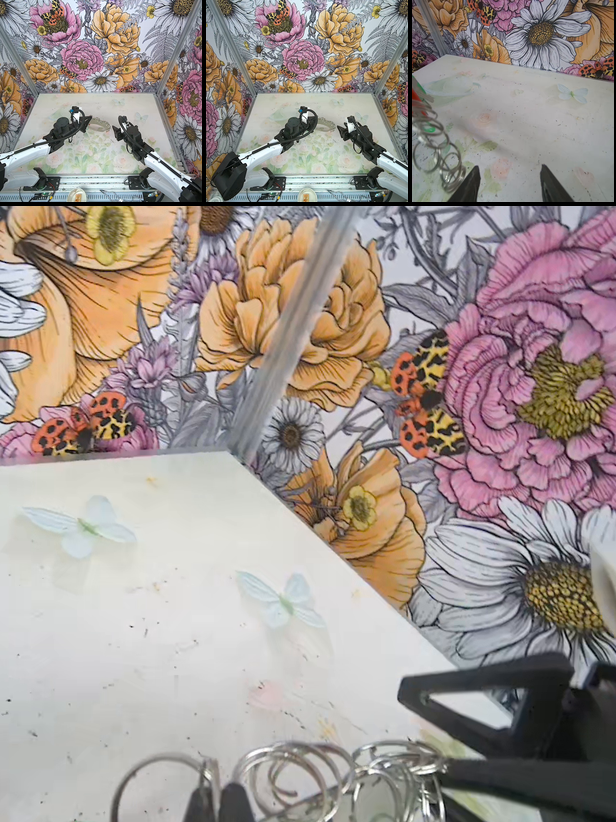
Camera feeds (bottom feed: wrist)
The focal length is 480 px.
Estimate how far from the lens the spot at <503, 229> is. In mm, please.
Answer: About 639 millimetres.
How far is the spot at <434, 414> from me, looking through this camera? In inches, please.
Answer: About 27.8 inches.
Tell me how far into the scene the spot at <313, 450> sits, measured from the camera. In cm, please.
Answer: About 81.5 centimetres.
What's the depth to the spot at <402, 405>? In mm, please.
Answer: About 727 millimetres.
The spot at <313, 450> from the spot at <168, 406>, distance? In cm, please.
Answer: About 24.6 centimetres.
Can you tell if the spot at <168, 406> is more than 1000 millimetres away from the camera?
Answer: No.
